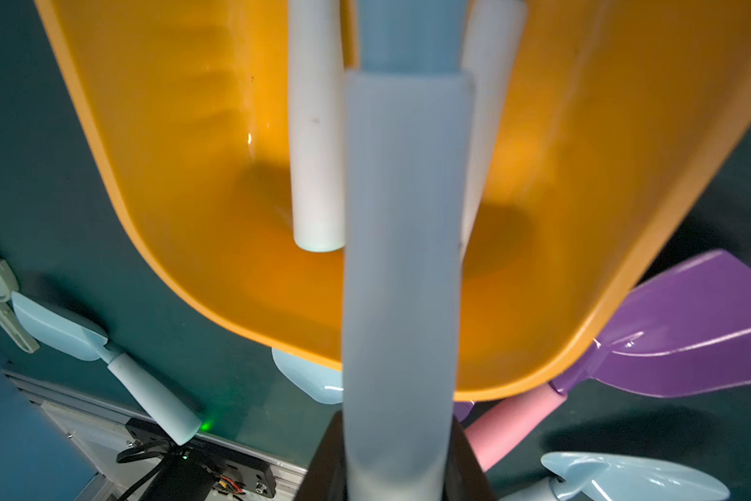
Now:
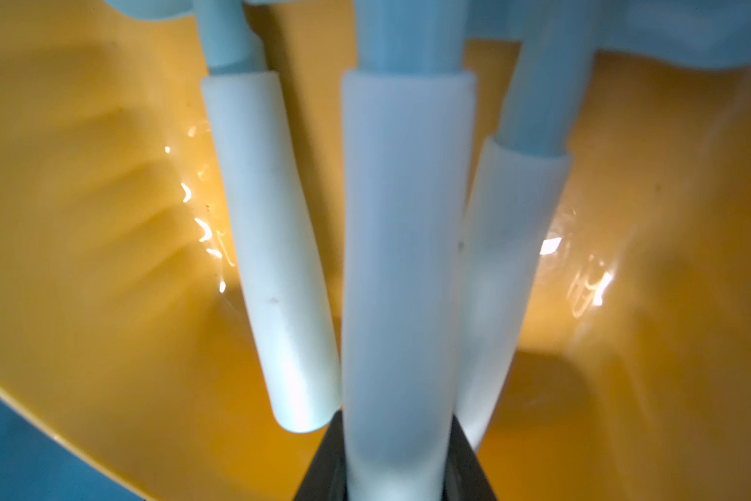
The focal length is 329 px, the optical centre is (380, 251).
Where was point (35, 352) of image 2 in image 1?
[131, 123]
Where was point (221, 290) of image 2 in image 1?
[251, 148]
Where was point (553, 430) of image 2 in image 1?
[509, 248]
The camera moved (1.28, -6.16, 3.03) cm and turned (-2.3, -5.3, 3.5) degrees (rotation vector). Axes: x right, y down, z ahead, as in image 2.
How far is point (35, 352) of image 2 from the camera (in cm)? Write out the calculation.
Match in image 1: (131, 123)
Lens distortion: small, but non-square pixels can throw off triangulation
Depth ≈ 8.2 cm
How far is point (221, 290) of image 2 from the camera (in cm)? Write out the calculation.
Match in image 1: (251, 148)
Lens distortion: small
Without the rotation = (251, 148) rotated by (2.3, 5.3, -3.5) degrees = (277, 144)
Shift in y = 144 − 290 = -146 px
Pixels from centre = 144 − 251 = -107 px
Depth = (focal length × move down − pixels from centre × move ahead) / shift = (329 × (-6.16) − (-107) × 3.03) / (-146) = (-2026.64 − (-324.21)) / (-146) = -1702.43 / (-146) = 11.7 cm
